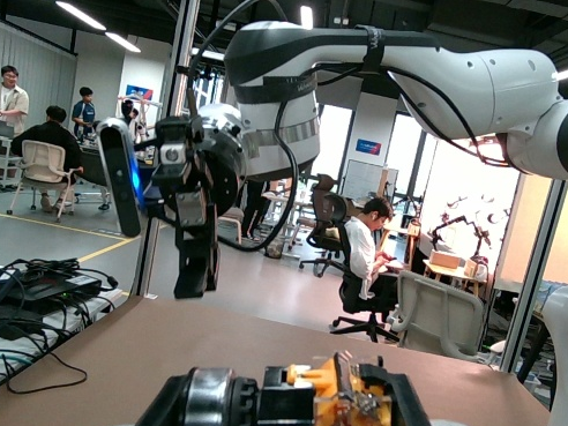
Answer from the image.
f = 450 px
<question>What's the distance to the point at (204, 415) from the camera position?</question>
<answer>13.5 cm</answer>
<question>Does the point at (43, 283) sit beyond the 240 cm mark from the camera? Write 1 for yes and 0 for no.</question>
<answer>0</answer>
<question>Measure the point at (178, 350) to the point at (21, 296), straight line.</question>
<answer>39.5 cm</answer>
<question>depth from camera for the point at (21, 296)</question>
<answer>111.2 cm</answer>
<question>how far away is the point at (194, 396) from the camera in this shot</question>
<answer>13.9 cm</answer>
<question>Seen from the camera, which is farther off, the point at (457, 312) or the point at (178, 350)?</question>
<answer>the point at (457, 312)</answer>
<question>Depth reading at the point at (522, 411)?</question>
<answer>110.5 cm</answer>
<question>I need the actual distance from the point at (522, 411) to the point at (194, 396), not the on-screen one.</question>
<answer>125.4 cm</answer>
